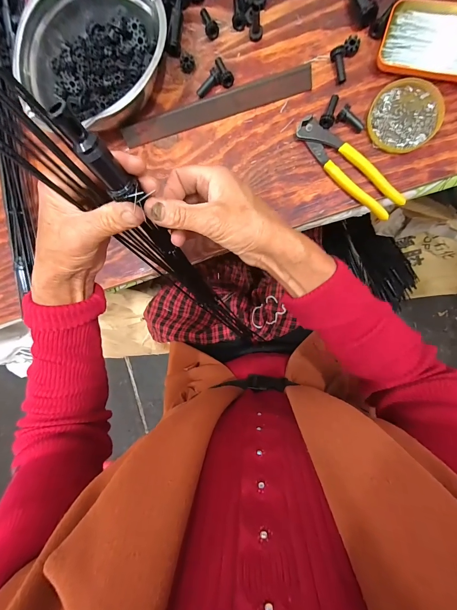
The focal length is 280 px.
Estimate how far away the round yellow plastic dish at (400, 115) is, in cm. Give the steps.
Edge pixels: (367, 115), (444, 115)
True span across the line of sight ≈ 9.6 cm
Span in pixels = 444 - 367 = 77 px
Distance from the camera = focal length * true span / span in pixels = 280 * 9.6 / 77 = 34.9 cm
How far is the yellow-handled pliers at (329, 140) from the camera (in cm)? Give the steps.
Edge pixels: (303, 119), (402, 206)
True span across the line of sight ≈ 16.9 cm
Span in pixels = sqrt((402 - 303)^2 + (206 - 119)^2) = 132 px
Distance from the camera = focal length * true span / span in pixels = 280 * 16.9 / 132 = 35.8 cm
